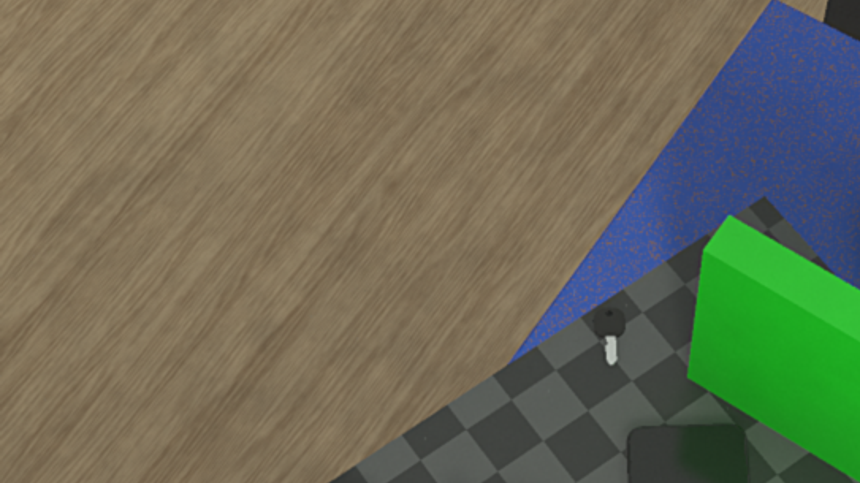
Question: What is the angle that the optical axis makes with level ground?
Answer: About 61°.

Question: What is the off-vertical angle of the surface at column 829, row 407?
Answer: About 0°.

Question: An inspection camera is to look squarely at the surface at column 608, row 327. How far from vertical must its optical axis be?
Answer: About 1°.

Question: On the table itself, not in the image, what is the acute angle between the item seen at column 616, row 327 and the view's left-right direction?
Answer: About 90°.

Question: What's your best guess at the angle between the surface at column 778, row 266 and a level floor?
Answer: About 0°.

